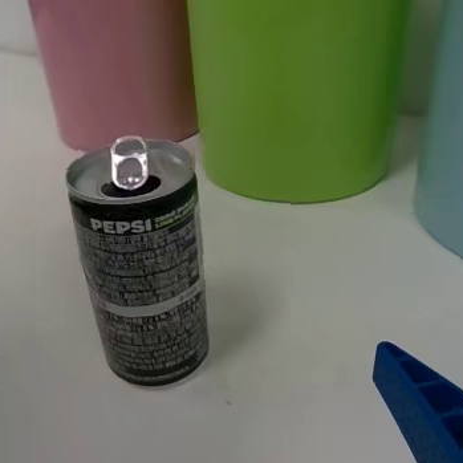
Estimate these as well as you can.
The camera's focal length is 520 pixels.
the aluminum can at (139,272) physical width ... 5.0 centimeters
longest extent of the aluminum can at (139,272) ... 11.5 centimeters
